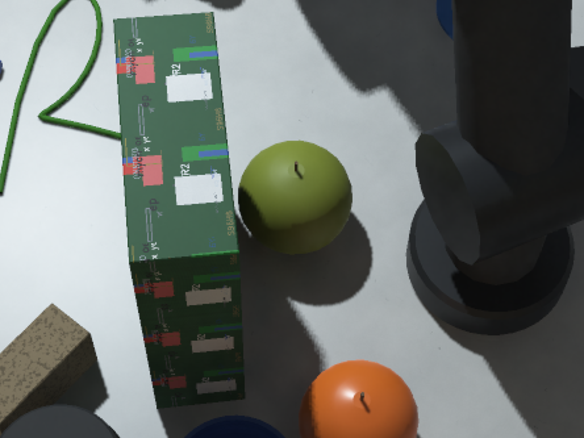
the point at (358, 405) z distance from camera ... 89.5 cm
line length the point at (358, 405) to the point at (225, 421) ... 9.1 cm
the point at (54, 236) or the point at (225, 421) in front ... The point at (225, 421)
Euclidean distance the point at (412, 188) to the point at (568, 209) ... 19.1 cm
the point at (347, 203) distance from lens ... 99.2 cm
